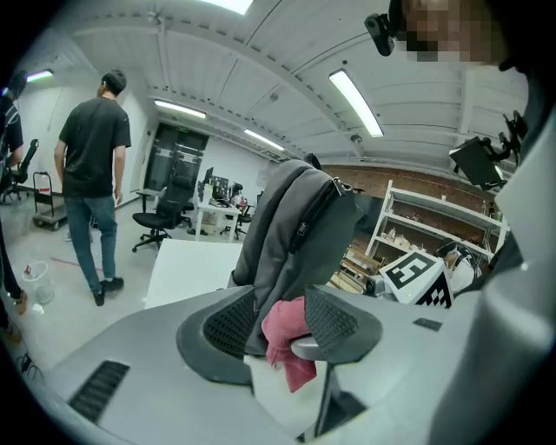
Measured point to point, the backpack at <290, 227> and the cloth at <283, 326> are 0.4 ft apart.
Between the backpack at <290, 227> and the point at <353, 250>, the object deeper in the scene is the point at <353, 250>.
Relative to the camera, the cloth at <283, 326> sits at a depth of 0.4 ft.
Straight-line distance, the point at <353, 250> to the point at <274, 183>: 7.7 ft.
Relative to the camera, the point at <335, 150> sits at a depth of 11.0 ft.
As the crow flies, the point at <221, 268> to the point at <335, 148> is 12.9 ft.
The point at <395, 200> is farther from the camera than the point at <221, 268> by 5.5 ft.
